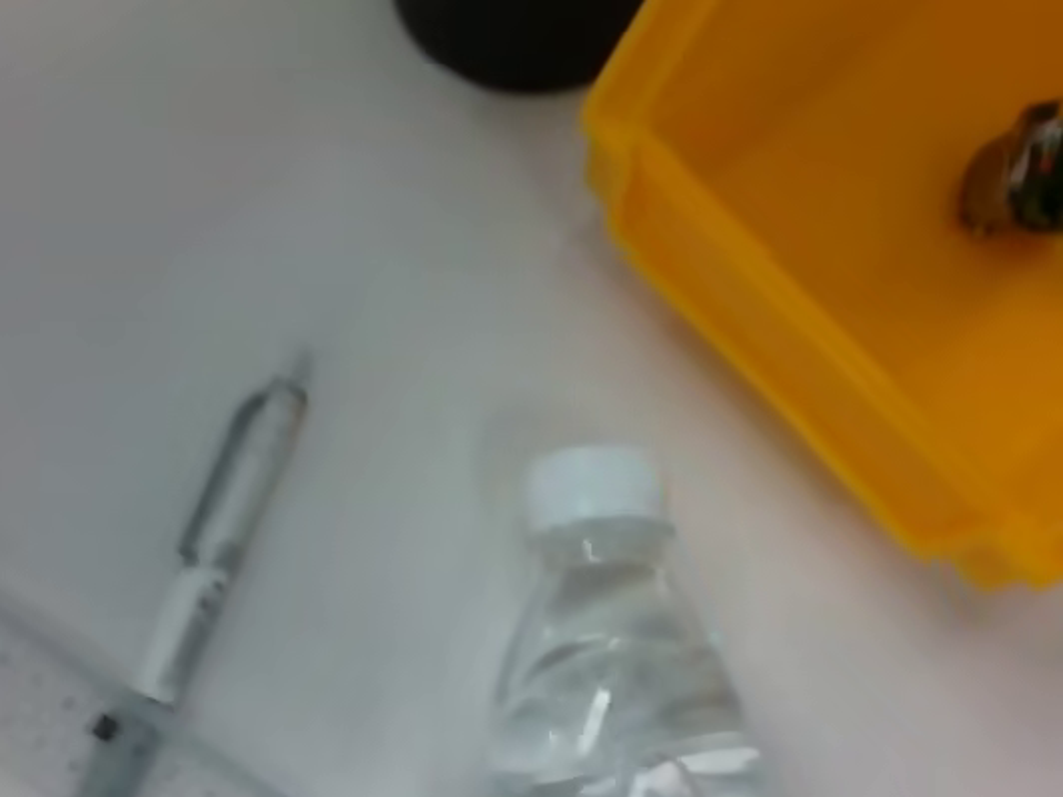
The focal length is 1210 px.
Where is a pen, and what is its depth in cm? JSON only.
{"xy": [260, 438], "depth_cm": 29.6}
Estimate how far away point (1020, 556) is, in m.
0.24
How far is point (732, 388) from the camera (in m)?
0.31
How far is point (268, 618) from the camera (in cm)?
29.1
